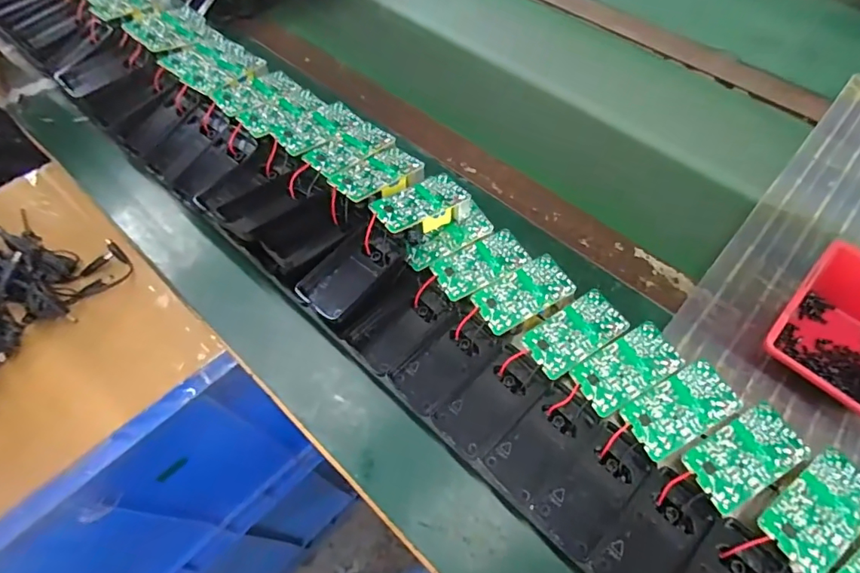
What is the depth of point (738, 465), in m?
0.31
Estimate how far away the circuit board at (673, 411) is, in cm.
33.0
